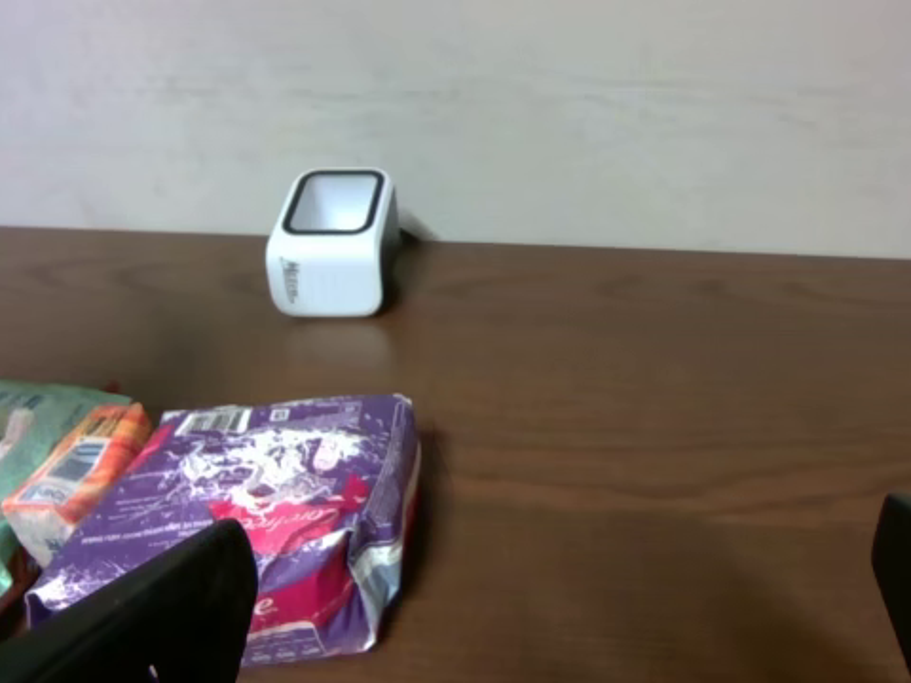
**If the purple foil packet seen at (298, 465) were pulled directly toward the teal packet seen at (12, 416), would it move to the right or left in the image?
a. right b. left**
b. left

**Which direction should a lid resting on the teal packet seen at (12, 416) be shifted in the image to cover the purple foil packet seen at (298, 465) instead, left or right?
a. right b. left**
a. right

